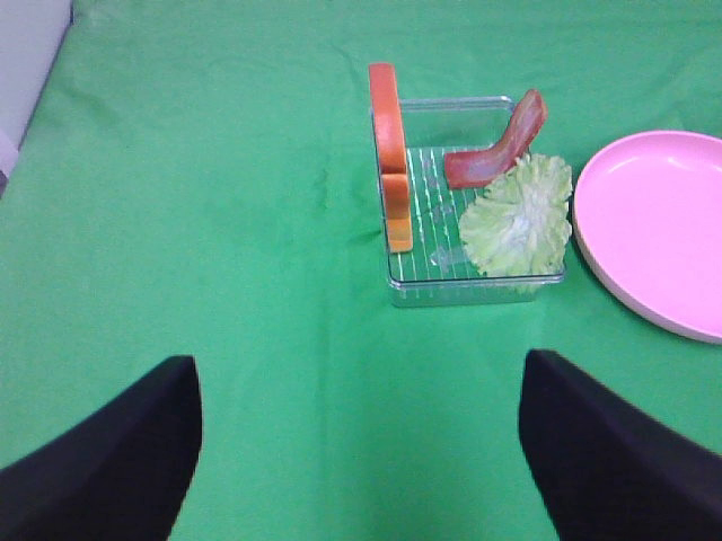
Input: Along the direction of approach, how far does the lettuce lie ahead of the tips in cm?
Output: 33.8 cm.
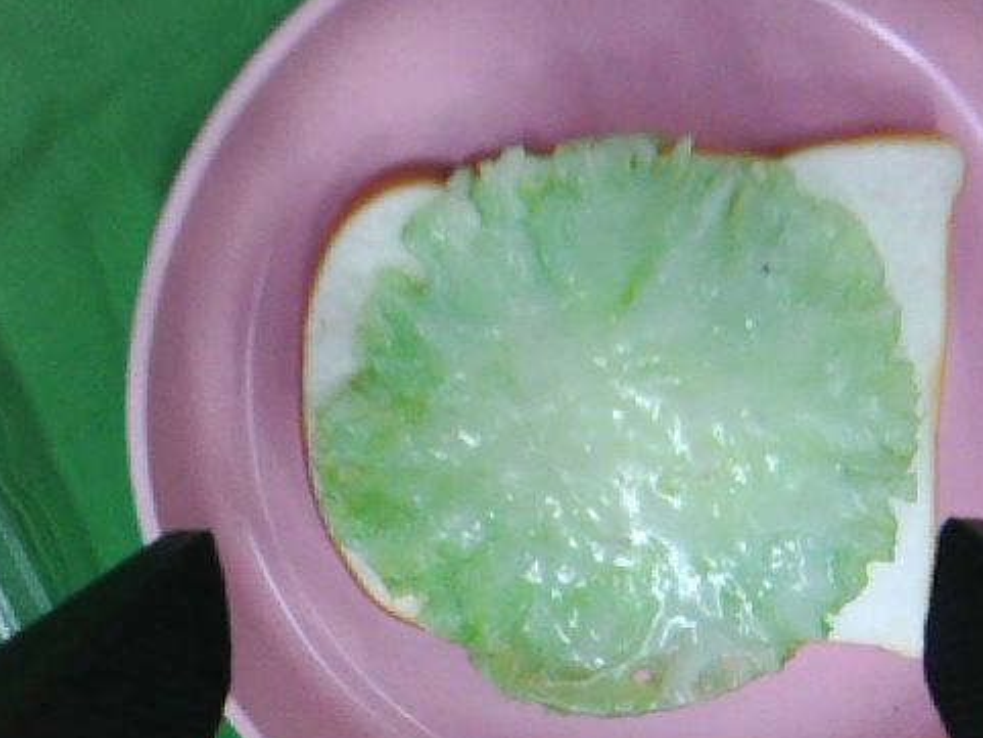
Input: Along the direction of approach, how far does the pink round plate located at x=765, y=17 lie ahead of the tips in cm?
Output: 11.1 cm.
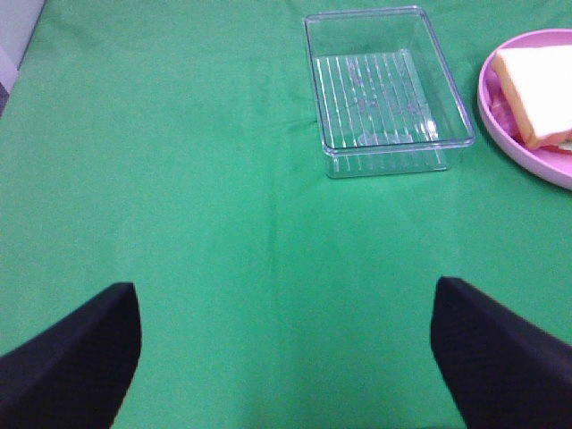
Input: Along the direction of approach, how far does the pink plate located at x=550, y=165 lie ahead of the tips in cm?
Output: 27.2 cm.
